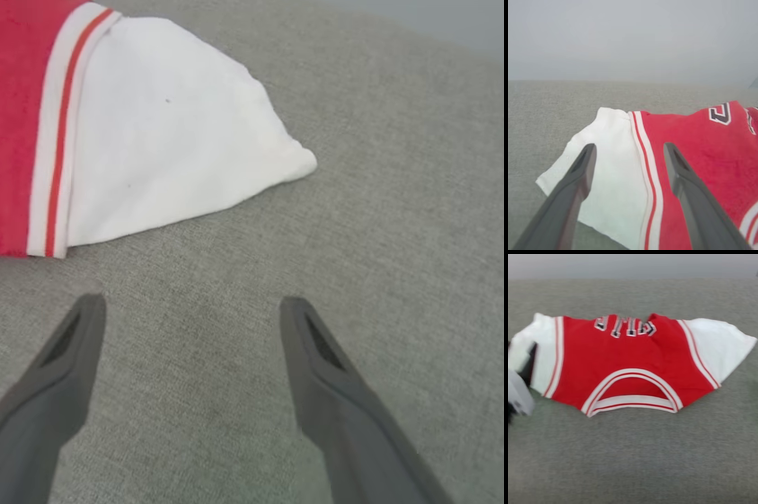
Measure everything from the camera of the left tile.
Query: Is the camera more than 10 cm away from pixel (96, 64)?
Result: Yes.
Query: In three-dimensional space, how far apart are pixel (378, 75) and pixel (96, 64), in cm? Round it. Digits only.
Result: 16
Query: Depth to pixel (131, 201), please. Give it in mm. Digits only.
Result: 199
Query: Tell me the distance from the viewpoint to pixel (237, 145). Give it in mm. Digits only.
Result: 216
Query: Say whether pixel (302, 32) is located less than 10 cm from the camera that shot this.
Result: No.
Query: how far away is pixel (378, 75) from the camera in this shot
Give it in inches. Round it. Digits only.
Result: 11
